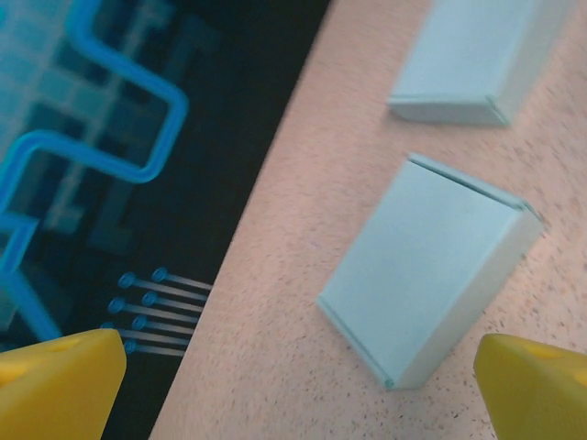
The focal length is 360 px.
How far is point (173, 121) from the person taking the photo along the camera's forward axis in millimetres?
474

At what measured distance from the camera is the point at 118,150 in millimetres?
445

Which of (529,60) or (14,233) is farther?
(14,233)

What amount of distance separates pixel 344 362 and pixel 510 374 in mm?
267

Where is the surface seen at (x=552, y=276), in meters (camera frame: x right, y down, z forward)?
(0.169, 0.037, 0.230)

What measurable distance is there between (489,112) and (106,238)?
44.7 centimetres

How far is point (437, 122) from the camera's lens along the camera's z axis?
334 mm

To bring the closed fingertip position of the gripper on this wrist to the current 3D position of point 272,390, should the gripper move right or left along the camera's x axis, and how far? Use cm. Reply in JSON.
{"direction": "left", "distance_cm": 2.4}

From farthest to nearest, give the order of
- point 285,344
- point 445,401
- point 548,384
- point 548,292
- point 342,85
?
point 342,85 → point 285,344 → point 445,401 → point 548,292 → point 548,384

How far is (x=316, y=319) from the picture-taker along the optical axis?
370 mm

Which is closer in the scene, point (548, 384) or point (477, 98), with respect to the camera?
point (548, 384)

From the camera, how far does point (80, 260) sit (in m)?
0.447

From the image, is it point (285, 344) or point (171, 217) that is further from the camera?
point (171, 217)

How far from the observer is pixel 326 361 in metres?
0.343

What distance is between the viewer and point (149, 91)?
1.476 feet

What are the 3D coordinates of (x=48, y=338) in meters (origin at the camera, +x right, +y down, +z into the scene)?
(-0.309, 0.150, 0.445)

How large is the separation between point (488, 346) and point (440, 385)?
20.2 cm

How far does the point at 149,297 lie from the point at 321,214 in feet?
0.910

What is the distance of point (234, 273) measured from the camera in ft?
1.699

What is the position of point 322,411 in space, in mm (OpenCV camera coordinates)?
(27, 177, 328)

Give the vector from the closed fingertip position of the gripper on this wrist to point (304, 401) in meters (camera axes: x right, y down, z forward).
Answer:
(0.010, 0.144, 0.253)

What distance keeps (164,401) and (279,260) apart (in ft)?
1.015

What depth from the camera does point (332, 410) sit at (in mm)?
320

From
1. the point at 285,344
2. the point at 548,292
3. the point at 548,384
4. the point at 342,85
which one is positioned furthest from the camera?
the point at 342,85

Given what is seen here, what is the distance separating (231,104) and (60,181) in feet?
0.792

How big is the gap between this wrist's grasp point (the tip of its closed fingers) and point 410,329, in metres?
0.178

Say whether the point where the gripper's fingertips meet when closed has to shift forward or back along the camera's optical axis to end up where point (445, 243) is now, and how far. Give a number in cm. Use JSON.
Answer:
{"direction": "forward", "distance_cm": 15.5}
